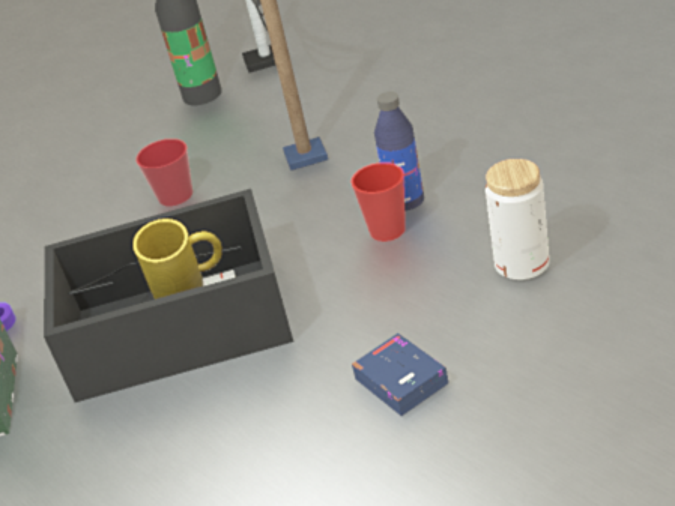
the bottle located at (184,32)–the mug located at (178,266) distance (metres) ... 0.67
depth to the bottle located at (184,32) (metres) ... 1.89
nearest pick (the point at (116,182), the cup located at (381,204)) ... cup located at (381,204)
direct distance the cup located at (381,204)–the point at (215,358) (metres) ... 0.31
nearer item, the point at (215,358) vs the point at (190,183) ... point at (215,358)
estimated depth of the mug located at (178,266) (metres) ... 1.35
